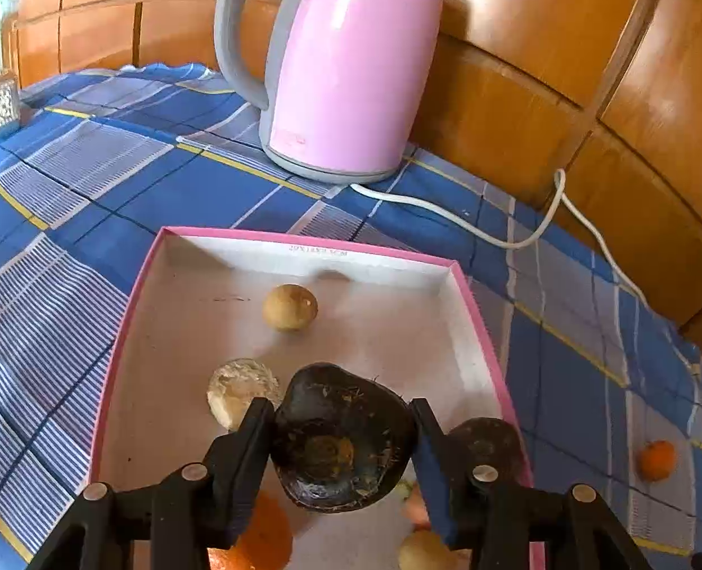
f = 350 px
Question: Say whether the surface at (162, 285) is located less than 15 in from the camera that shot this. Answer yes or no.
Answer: yes

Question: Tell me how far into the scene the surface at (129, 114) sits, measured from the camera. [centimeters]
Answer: 33.2 cm

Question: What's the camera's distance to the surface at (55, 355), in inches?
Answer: 5.2 in

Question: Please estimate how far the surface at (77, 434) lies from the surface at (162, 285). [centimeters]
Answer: 9.4 cm

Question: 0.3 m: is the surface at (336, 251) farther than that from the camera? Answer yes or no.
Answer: no

